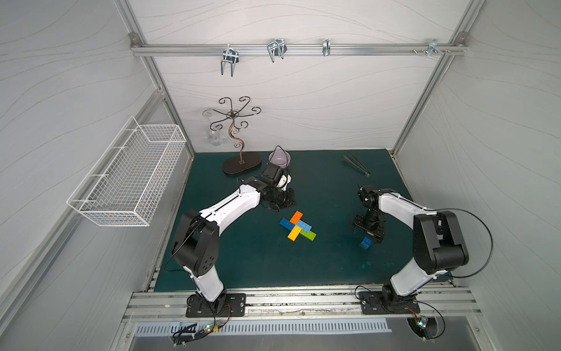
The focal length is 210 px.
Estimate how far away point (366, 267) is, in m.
0.843
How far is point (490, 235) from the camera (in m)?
0.440
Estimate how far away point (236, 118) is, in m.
0.944
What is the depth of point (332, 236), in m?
0.909
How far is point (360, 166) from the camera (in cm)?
116.3
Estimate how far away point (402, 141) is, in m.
1.186
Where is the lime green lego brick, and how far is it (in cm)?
(311, 236), 91.0 cm
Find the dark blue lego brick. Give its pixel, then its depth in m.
(284, 222), 0.944 m
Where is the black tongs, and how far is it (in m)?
(361, 168), 1.154 m
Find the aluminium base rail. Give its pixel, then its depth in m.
(346, 303), 0.771 m
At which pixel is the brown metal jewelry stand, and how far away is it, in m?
(234, 166), 1.143 m
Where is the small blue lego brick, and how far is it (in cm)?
(366, 242), 88.6 cm
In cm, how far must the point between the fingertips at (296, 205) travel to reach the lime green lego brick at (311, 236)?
16.2
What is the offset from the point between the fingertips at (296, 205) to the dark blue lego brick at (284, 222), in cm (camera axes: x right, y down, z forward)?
-4.8, 8.8, 7.9
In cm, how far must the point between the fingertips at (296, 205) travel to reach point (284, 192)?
10.4
